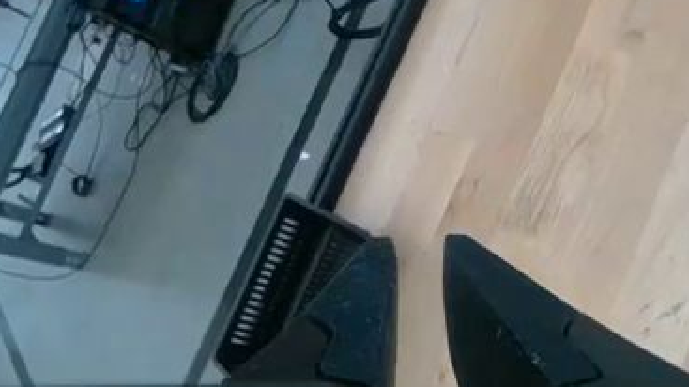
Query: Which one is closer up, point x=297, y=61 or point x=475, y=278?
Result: point x=475, y=278
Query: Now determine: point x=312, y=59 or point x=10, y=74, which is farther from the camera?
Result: point x=10, y=74
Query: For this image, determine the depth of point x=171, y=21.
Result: 2.40m
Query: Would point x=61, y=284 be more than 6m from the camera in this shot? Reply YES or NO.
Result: NO
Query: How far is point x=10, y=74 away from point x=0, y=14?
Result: 0.39m
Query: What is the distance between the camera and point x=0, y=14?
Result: 2.63m
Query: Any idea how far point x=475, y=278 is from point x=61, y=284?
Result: 3.06m
